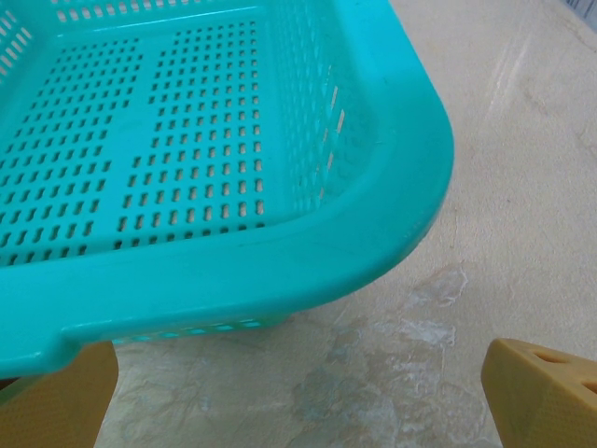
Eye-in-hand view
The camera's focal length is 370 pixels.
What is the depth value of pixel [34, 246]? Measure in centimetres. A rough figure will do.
19 centimeters.
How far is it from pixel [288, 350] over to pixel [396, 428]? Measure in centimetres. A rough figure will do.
The distance is about 5 centimeters.
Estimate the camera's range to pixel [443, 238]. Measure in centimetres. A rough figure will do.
Roughly 17 centimeters from the viewpoint.
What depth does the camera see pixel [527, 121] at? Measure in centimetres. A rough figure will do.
Somewhere near 21 centimeters.
